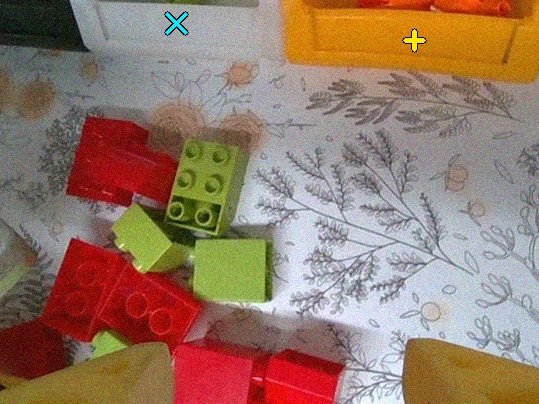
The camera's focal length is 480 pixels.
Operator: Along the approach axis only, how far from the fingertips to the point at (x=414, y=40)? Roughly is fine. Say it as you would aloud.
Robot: One hundred fifty-nine millimetres
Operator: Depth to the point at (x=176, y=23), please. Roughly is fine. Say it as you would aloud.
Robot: Two hundred fifty-one millimetres
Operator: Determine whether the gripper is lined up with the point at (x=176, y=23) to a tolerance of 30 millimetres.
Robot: No
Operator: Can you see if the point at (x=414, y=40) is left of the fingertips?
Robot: No
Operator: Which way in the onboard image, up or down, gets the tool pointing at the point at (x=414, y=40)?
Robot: Up
